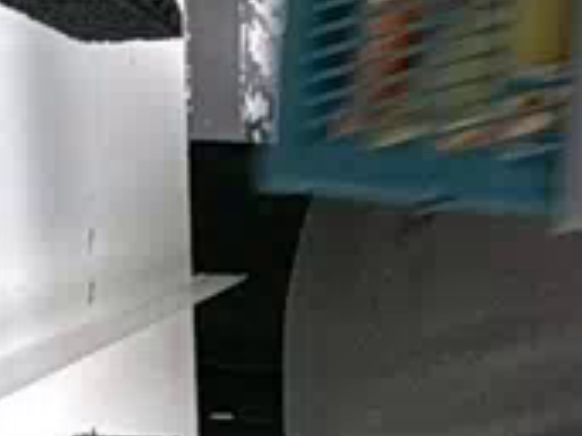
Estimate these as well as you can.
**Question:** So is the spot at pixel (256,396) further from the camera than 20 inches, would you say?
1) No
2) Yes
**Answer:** 2

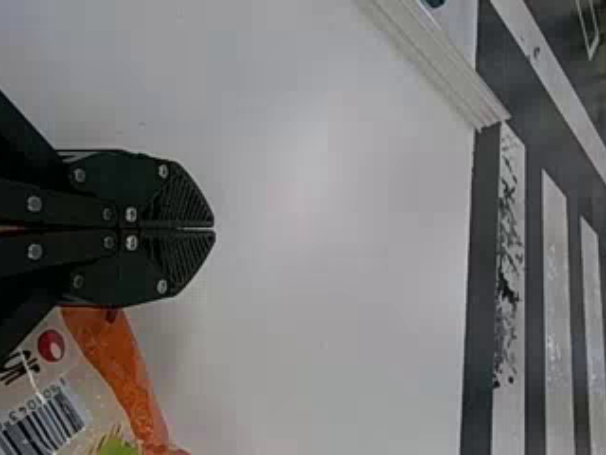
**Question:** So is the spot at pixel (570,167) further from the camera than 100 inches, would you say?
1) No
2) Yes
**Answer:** 2

